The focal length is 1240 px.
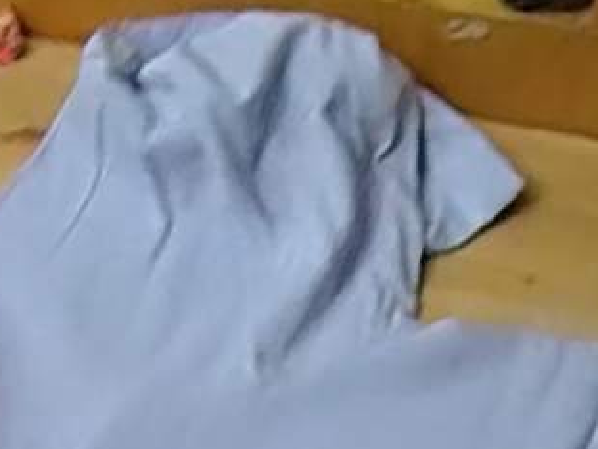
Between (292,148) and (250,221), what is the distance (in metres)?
0.037

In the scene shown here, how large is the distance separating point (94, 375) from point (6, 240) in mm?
88

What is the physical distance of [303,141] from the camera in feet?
1.794

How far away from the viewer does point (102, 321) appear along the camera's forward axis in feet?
1.756

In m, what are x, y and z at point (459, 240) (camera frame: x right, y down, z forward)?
(0.072, 0.007, 0.552)

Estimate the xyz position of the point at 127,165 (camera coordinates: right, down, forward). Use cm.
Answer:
(-7.7, -2.6, 56.7)

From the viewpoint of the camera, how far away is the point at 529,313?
52.6 centimetres

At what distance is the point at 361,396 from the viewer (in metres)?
0.505

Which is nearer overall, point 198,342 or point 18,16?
point 198,342

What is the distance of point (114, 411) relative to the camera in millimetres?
504

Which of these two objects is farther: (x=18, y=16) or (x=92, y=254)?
(x=18, y=16)

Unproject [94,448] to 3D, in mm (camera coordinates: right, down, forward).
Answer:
(-81, 88, 493)

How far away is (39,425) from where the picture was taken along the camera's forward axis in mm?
502

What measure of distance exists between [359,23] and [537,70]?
85mm

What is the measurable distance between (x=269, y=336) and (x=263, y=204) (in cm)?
6.4

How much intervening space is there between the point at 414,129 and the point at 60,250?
0.169 m

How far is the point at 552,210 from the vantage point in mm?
562

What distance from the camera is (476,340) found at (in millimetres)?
517

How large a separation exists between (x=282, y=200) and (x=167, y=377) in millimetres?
93

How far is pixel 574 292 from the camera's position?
533mm
